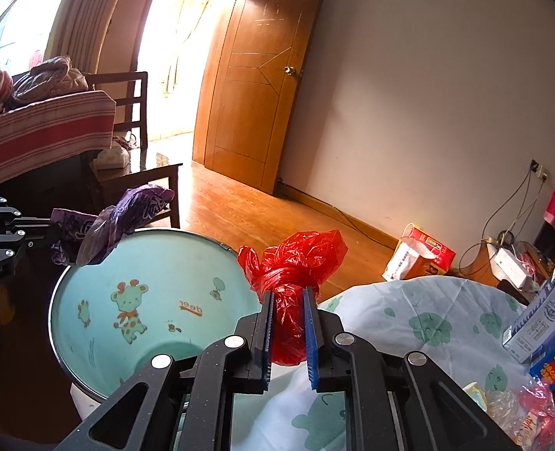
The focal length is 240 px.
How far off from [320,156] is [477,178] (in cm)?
113.1

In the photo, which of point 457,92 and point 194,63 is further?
point 194,63

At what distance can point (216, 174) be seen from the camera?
2073 mm

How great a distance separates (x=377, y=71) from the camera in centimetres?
123.3

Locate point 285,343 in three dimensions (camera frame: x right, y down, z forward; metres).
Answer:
(0.004, 0.054, 0.100)

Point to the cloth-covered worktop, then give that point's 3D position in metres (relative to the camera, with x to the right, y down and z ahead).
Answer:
[423, 331], at (0.152, 0.109, 0.196)

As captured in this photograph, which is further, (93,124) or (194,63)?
(194,63)

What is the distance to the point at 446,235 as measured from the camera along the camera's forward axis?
1.327 m

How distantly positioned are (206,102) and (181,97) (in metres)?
1.503

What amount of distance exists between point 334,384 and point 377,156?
162.3 cm

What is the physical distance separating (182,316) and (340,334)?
13.23 inches

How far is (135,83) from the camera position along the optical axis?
3.998 feet

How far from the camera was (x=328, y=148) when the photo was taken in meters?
1.625

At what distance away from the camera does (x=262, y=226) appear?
1488 millimetres

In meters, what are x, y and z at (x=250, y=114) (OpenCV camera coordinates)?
(-0.219, -0.875, 1.723)

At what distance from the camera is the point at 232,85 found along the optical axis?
1.709 meters

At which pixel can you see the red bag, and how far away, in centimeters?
(296,265), 13.5 centimeters

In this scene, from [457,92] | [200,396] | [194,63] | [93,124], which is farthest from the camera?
[194,63]

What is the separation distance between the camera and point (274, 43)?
139.1 cm
